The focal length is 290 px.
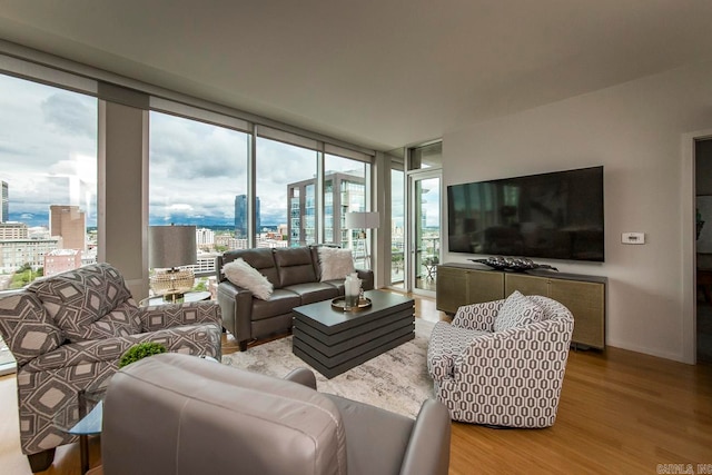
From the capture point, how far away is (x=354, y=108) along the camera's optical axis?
3.48m

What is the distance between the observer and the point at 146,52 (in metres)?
2.40

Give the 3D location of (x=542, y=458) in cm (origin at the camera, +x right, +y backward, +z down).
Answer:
(97, -149, 115)

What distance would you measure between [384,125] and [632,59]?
8.28 feet

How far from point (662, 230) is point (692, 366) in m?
1.19

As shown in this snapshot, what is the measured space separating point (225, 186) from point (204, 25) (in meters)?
1.97

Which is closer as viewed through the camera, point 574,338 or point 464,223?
point 574,338

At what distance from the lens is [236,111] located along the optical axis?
3660mm

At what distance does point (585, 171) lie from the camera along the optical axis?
296cm

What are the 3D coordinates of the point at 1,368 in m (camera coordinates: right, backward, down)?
(-2.91, -2.35, 1.08)

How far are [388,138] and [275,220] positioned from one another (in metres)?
2.24

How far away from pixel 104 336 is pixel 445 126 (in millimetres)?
4207

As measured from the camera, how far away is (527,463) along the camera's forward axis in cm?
147

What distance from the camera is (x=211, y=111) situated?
11.4 feet

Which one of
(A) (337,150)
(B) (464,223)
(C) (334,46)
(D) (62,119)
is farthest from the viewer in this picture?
(A) (337,150)

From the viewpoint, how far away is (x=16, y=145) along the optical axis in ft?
8.23

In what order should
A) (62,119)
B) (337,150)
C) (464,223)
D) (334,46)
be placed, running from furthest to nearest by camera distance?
(337,150) → (464,223) → (62,119) → (334,46)

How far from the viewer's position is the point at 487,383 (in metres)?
1.67

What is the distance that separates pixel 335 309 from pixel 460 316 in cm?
110

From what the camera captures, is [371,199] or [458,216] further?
[371,199]

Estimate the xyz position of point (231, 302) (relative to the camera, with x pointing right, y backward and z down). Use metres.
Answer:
(-1.20, -2.77, 0.62)

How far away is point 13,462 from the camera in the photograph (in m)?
1.48

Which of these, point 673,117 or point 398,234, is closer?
point 673,117
